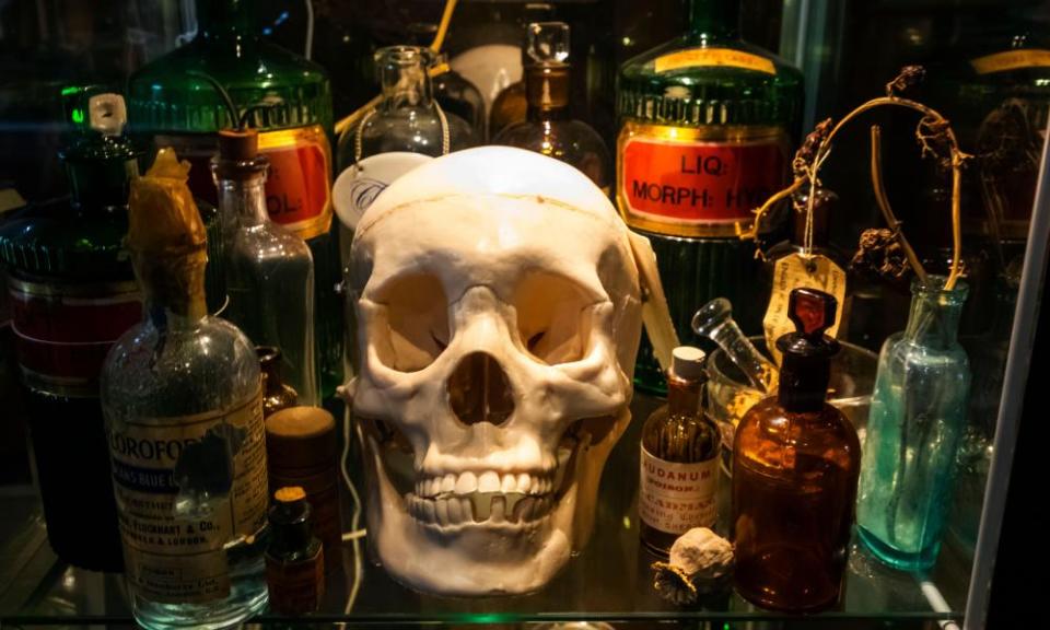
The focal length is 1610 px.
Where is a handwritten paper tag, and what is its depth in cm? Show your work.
Pixel: (795, 279)
Endpoints: (766, 346), (828, 258)
Span in pixels = sqrt((828 - 766)^2 + (346 - 258)^2) = 108 px
Actual span ≈ 5.7 cm
Distance from the camera = focal length * actual span / span in pixels = 1610 * 5.7 / 108 = 85.0 cm
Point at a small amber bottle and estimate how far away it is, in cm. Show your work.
Pixel: (796, 475)
Endpoints: (785, 610), (809, 289)
Span in pixels = sqrt((809 - 785)^2 + (610 - 289)^2) = 322 px
Actual span ≈ 15.0 cm
Distance from the camera = focal length * actual span / span in pixels = 1610 * 15.0 / 322 = 75.0 cm
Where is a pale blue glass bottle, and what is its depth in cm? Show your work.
Pixel: (916, 431)
Endpoints: (896, 567), (940, 276)
Span in pixels = sqrt((940 - 896)^2 + (567 - 276)^2) = 294 px
Actual span ≈ 14.1 cm
Distance from the camera = focal length * actual span / span in pixels = 1610 * 14.1 / 294 = 77.2 cm
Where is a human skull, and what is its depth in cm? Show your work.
Pixel: (489, 366)
Endpoints: (473, 593), (505, 150)
Span in pixels = sqrt((505 - 473)^2 + (593 - 150)^2) = 444 px
Actual span ≈ 20.7 cm
Distance from the camera = focal length * actual span / span in pixels = 1610 * 20.7 / 444 = 75.1 cm
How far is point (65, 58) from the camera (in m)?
0.89
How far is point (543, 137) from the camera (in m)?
0.93
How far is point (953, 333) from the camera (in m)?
0.76
